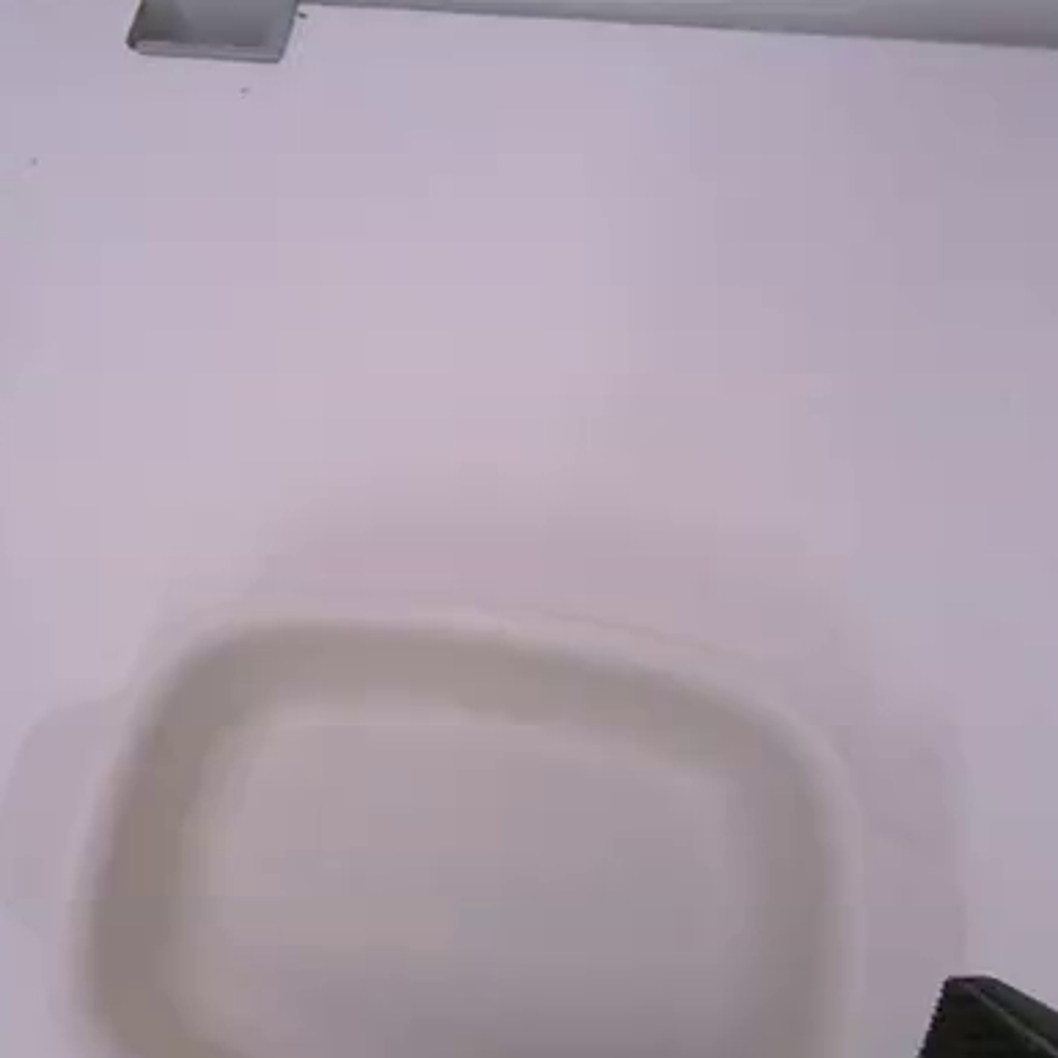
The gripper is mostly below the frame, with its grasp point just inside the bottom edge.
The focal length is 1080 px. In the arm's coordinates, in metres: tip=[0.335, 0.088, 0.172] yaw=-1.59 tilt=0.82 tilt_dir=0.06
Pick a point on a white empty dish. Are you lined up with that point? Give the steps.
White empty dish: pixel (468, 916)
Spot straight below the gripper: (491, 1052)
Offset right in the picture ≈ -0.006 m
Offset up in the picture ≈ 0.035 m
Picture right, in the arm's axes = (cos(yaw), sin(yaw)) = (cos(-1.59), sin(-1.59)) = (-0.019, -1.000)
Picture up, in the arm's axes = (-sin(yaw), cos(yaw)) = (1.000, -0.019)
Move = offset right × picture right + offset up × picture up = -0.006 × (-0.019, -1.000) + 0.035 × (1.000, -0.019) = (0.035, 0.005) m
Goal = tip + move = (0.335, 0.088) + (0.035, 0.005) = (0.370, 0.093) m
Length of the move = √(0.035² + 0.005²) = 0.035 m
Lined up (within 0.02 m)? 0.035 ≥ 0.02, so no
